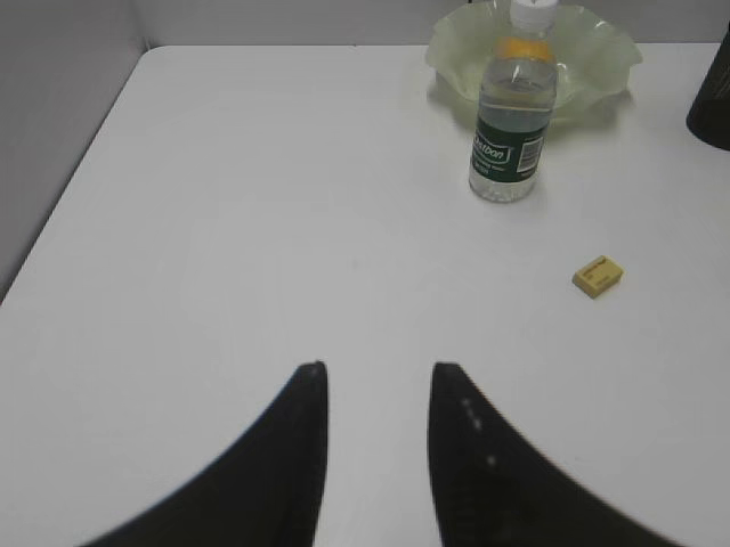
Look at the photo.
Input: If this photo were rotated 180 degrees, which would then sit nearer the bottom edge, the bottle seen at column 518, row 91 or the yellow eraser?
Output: The bottle
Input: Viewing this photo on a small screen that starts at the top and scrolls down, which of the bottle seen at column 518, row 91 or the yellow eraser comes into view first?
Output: The bottle
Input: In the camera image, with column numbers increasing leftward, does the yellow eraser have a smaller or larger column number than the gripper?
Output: Smaller
